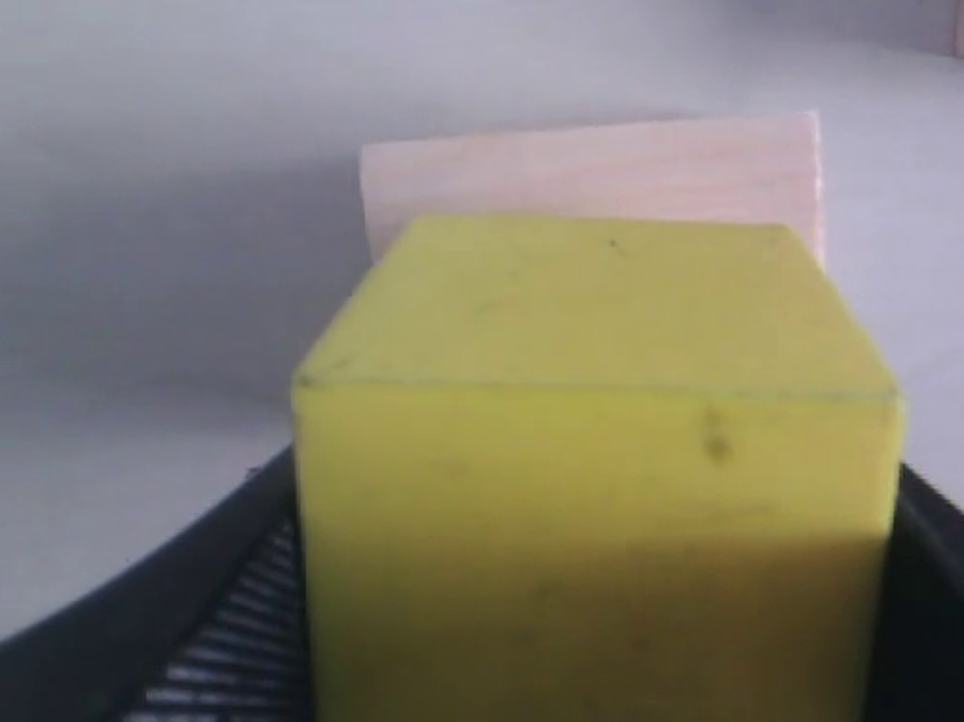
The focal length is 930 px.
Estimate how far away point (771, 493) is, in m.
0.081
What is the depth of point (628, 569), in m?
0.082
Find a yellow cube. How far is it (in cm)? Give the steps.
Pixel: (597, 447)
Endpoints: (301, 483), (894, 483)
Span in the image = 894 - 301 = 593 px
Real span ≈ 5.2 cm
Depth = focal length * real span / span in the image = 930 * 5.2 / 593 = 8.2 cm
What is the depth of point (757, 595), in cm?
8.4
